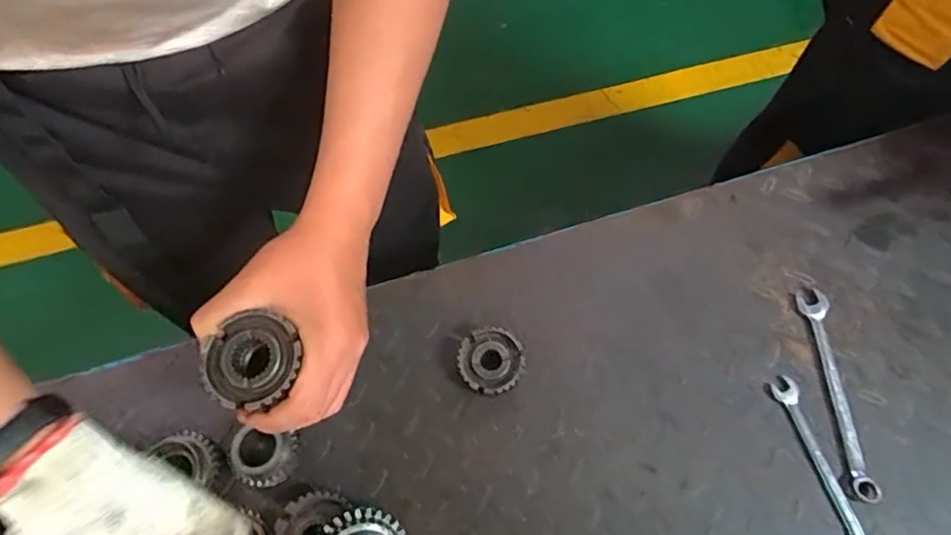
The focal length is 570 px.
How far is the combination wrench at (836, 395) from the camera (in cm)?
48.4
